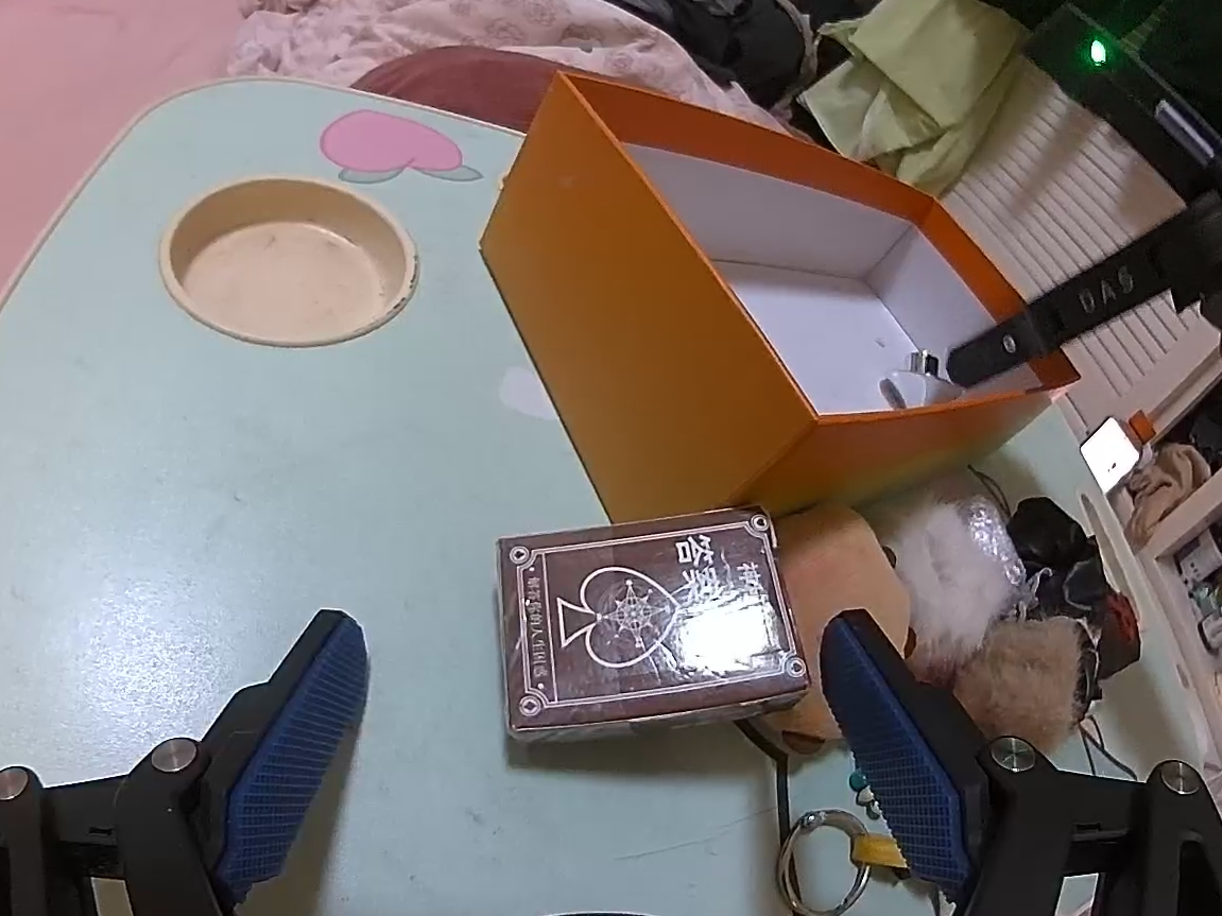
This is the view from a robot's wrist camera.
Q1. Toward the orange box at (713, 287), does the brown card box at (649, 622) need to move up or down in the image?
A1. up

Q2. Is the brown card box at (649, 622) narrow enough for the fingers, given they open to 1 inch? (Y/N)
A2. N

